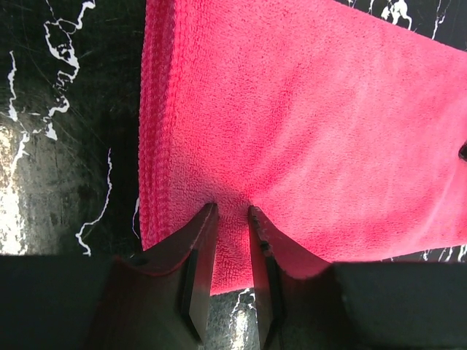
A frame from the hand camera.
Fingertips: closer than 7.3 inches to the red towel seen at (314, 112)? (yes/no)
Yes.
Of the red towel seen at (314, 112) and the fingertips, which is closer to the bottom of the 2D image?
The fingertips.
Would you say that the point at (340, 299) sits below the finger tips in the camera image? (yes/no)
Yes.
